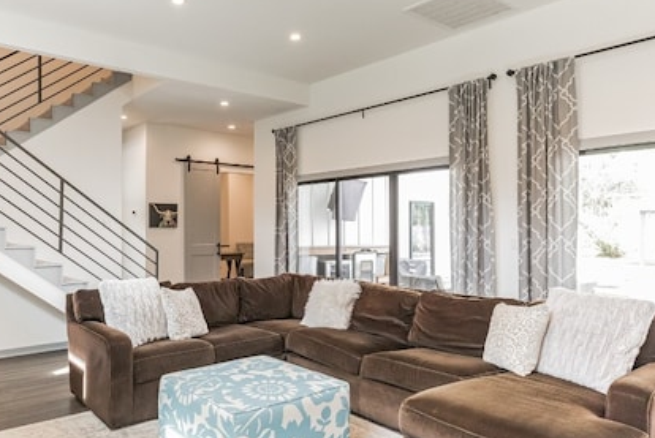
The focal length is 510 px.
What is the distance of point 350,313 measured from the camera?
14.4 feet

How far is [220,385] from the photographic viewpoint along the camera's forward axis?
2816 millimetres

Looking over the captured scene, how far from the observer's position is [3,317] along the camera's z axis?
192 inches

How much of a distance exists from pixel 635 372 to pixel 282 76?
4928mm

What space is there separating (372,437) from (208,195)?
222 inches

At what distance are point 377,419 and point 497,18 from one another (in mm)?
3629

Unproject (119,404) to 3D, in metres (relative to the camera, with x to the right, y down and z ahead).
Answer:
(-1.38, 1.23, 3.21)

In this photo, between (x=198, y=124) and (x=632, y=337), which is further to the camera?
(x=198, y=124)

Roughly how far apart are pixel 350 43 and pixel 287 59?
79cm

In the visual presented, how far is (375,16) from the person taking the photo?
15.4 feet

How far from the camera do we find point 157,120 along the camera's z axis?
290 inches

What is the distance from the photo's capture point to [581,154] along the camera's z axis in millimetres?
4576

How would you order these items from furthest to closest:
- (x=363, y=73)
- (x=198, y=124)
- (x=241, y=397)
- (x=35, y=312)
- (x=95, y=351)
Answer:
(x=198, y=124) > (x=363, y=73) > (x=35, y=312) > (x=95, y=351) > (x=241, y=397)

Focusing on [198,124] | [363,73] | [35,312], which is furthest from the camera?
[198,124]

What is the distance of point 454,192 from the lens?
17.1ft

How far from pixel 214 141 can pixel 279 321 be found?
14.7 ft

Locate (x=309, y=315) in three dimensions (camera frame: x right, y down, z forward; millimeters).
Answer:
(-180, 852, 4513)

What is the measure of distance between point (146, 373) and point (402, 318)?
201 cm

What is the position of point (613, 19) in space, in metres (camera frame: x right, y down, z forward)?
(2.20, -1.56, 4.32)

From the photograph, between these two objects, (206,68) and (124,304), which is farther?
(206,68)

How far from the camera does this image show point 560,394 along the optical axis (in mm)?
2814

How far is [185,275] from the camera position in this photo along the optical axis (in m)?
7.84
